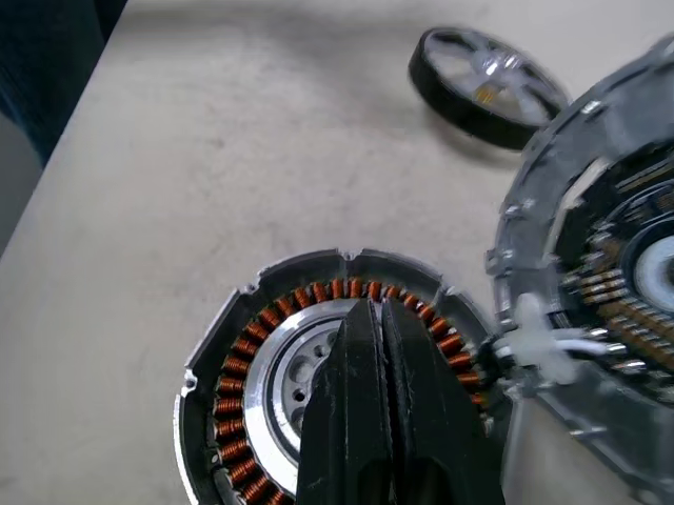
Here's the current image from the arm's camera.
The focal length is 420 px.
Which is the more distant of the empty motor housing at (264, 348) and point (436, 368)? The empty motor housing at (264, 348)
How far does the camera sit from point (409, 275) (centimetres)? 14.3 centimetres
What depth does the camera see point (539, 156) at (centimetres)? 11.1 centimetres
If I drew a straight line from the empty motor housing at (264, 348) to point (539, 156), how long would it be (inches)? 3.8 inches
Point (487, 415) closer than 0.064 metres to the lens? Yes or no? No
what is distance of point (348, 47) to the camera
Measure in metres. 0.286 metres
